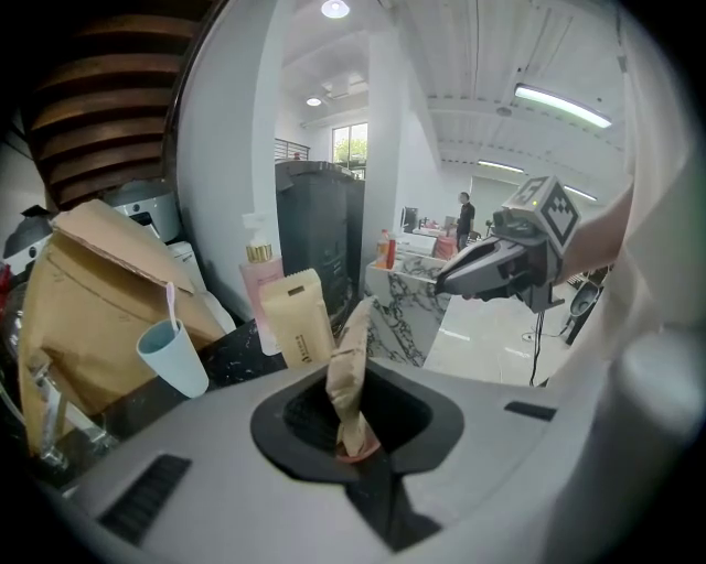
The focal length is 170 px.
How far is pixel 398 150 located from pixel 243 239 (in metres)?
1.082

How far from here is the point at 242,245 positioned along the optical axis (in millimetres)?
647

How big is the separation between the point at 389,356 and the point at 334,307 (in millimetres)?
527

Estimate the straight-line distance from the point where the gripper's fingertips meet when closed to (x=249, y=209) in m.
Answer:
0.641

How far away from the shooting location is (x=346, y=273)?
4.428 ft

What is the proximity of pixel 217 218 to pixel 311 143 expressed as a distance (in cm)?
493.7

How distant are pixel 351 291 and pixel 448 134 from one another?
453.0 centimetres

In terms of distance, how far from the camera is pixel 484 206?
14.767 feet

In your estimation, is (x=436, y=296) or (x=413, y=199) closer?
(x=436, y=296)

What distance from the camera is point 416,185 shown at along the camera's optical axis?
4526 millimetres

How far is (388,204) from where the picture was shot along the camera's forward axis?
3.650 feet

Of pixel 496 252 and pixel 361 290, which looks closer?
pixel 496 252

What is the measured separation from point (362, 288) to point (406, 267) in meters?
0.471

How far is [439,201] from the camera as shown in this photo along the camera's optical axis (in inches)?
200.78

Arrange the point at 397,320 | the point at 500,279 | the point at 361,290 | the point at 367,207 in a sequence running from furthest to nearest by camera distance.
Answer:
the point at 361,290 → the point at 367,207 → the point at 397,320 → the point at 500,279

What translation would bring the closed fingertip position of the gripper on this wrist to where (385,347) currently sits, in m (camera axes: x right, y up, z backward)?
(0.218, -0.429, -0.971)

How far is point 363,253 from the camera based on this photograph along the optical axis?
1.375m

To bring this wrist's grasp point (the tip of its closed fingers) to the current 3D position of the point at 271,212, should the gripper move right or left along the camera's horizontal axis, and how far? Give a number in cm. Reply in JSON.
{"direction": "left", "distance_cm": 31.5}

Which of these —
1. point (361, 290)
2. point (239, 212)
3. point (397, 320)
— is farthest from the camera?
point (361, 290)

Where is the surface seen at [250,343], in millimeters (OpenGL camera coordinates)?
(-219, -141, -312)

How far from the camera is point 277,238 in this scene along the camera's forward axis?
2.053ft

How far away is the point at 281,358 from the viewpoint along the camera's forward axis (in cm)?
28.8

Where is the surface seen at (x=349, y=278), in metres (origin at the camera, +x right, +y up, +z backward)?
(-0.035, -0.004, -1.621)

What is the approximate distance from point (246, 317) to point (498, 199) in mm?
7034

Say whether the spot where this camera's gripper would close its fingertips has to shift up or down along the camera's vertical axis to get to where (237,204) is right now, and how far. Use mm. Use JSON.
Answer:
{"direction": "up", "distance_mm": 352}

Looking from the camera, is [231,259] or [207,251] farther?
[207,251]

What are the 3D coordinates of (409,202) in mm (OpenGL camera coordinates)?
(1763, 2341, -4722)
